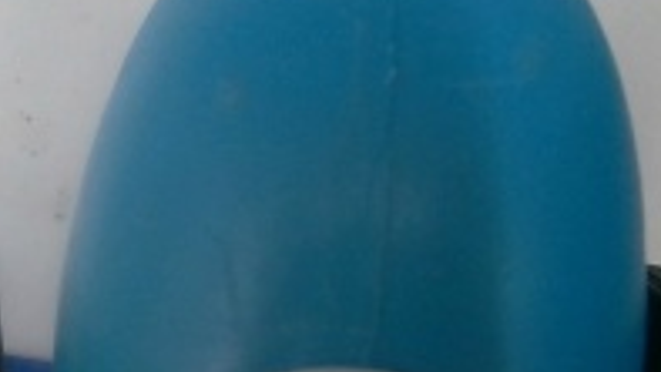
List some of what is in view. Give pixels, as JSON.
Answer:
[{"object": "bottle", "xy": [370, 175]}]

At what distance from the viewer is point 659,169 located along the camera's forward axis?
230 millimetres

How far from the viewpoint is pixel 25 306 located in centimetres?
23.2

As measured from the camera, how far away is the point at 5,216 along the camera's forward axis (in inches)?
8.87

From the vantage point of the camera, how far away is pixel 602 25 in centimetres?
22.0

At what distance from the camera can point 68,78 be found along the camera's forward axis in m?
0.217
